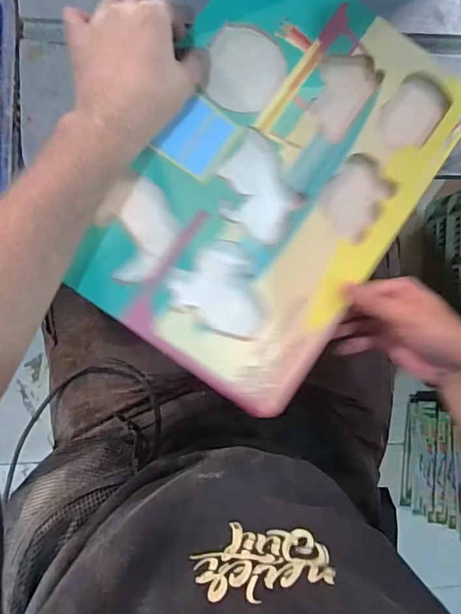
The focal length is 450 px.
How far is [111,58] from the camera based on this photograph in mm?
291

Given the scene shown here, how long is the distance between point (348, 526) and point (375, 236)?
239 mm

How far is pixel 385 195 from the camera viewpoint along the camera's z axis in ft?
1.271

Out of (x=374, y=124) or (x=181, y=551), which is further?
(x=374, y=124)

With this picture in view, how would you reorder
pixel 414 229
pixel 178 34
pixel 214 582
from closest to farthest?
pixel 214 582
pixel 178 34
pixel 414 229

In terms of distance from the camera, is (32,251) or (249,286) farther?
(249,286)

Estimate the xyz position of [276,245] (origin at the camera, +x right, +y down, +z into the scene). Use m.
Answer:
(0.040, -0.055, 0.383)

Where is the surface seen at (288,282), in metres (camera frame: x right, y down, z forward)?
(0.050, -0.023, 0.384)

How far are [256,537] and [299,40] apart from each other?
0.401 metres

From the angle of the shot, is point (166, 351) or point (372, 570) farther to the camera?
point (166, 351)

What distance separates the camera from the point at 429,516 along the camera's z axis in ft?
2.937

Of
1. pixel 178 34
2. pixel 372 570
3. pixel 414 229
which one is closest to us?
pixel 372 570

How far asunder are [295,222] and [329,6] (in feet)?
0.631

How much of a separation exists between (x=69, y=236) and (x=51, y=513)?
26.0 centimetres

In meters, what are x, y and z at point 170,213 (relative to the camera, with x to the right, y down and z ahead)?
(-0.050, -0.079, 0.373)

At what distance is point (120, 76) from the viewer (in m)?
0.289

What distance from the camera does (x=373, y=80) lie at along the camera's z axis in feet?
1.246

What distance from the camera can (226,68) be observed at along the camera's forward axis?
376 mm

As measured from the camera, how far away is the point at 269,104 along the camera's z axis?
375mm

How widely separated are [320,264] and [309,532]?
0.211 m

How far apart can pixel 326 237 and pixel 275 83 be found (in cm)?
14.3

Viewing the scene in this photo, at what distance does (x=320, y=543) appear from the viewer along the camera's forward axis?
0.348 m

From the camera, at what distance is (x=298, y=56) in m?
0.376
